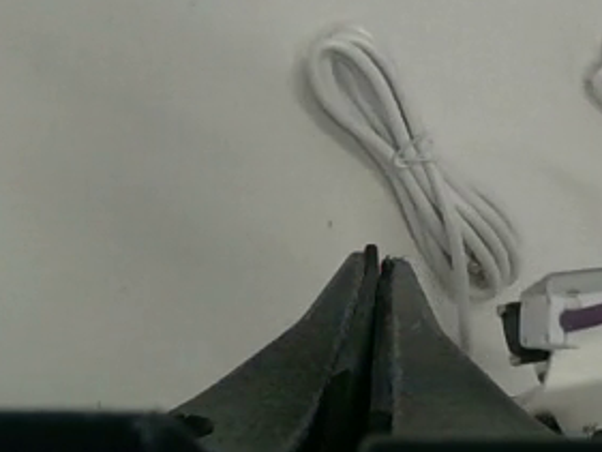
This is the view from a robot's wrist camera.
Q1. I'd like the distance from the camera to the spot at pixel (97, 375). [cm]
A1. 38.4

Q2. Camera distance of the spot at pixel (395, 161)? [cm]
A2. 46.6

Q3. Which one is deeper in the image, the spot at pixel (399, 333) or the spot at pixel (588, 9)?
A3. spot at pixel (588, 9)

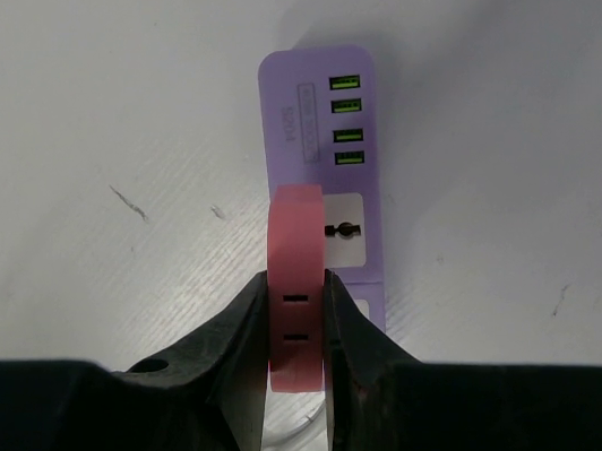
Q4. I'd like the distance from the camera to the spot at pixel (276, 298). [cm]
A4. 11.7

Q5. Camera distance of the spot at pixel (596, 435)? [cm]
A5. 3.2

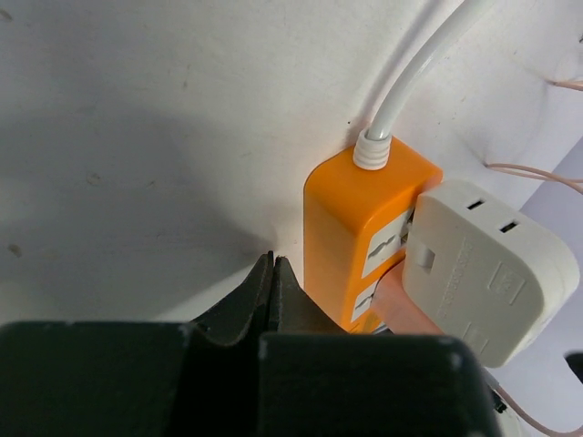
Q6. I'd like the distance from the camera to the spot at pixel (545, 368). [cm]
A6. 64.8

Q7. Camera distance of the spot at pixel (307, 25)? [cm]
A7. 9.5

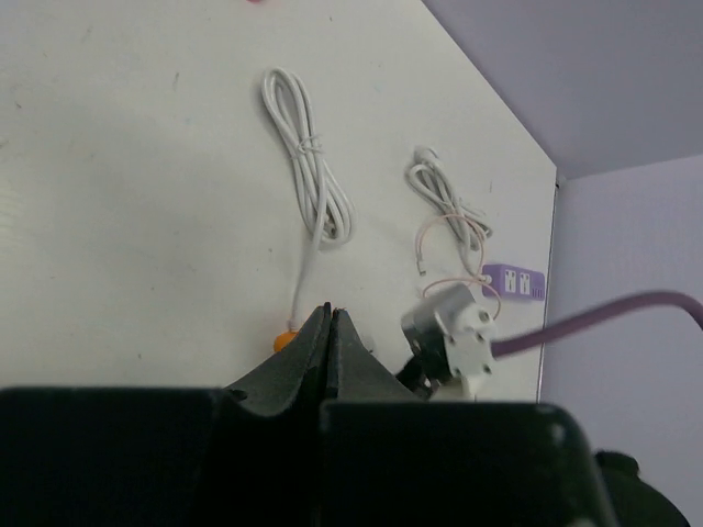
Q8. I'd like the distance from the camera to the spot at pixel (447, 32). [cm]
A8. 62.8

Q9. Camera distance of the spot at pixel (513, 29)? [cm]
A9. 60.1

